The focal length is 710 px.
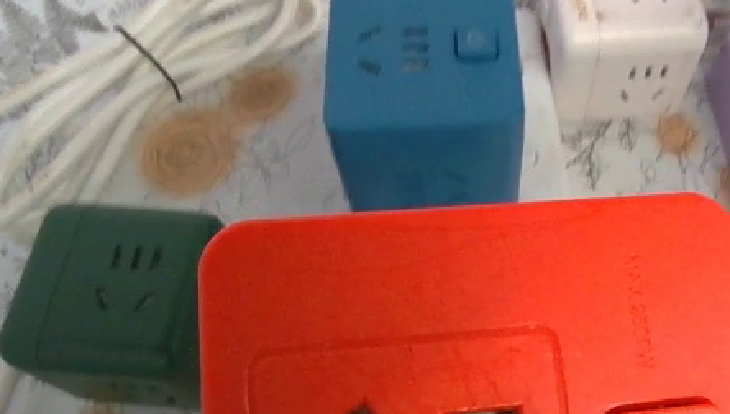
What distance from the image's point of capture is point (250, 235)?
76 mm

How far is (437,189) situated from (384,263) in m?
0.162

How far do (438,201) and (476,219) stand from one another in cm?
16.5

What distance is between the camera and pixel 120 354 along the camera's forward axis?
0.225 m

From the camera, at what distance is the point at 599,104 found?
28.8 centimetres

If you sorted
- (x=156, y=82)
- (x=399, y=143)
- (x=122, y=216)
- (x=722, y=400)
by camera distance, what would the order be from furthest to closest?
(x=156, y=82) > (x=122, y=216) > (x=399, y=143) > (x=722, y=400)

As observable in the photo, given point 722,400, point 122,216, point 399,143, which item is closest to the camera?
point 722,400

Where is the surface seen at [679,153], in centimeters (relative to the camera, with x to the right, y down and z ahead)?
(13.6, -2.4, 29.2)

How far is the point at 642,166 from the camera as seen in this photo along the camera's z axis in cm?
29.2

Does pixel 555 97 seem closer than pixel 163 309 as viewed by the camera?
No

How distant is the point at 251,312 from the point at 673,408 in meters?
0.044

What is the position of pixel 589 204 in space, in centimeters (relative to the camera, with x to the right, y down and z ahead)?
(2.5, 0.0, 7.6)

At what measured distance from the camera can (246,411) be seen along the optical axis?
0.070 meters

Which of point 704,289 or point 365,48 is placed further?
point 365,48

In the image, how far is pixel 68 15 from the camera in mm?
376

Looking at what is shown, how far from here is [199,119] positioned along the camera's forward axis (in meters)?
0.336

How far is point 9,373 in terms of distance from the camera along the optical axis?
0.938 ft

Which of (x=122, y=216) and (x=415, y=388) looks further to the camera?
(x=122, y=216)

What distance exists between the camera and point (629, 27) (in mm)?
256

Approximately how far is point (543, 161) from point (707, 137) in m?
0.088

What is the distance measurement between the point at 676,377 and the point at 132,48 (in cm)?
28.3

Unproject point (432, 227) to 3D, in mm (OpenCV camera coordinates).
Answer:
(7, 2, 75)
